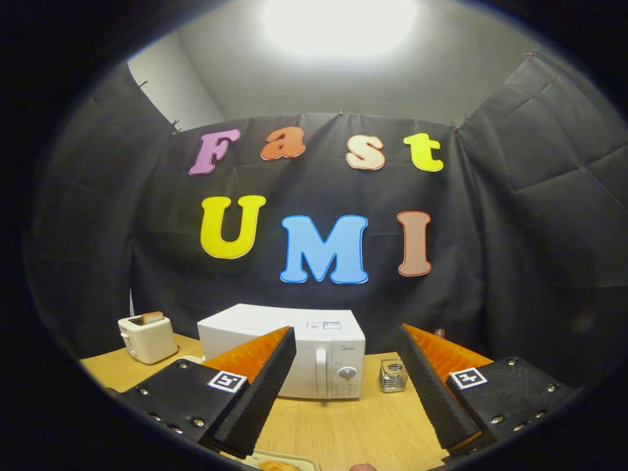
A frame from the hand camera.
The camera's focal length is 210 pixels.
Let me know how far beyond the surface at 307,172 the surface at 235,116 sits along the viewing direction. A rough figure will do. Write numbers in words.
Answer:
one hundred nine centimetres
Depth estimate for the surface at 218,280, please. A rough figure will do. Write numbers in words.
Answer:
eighty-two centimetres
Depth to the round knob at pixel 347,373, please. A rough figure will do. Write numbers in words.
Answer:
thirty-seven centimetres
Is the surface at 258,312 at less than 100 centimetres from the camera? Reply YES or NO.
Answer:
YES
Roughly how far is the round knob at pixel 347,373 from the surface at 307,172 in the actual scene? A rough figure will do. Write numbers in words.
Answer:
eighty-six centimetres
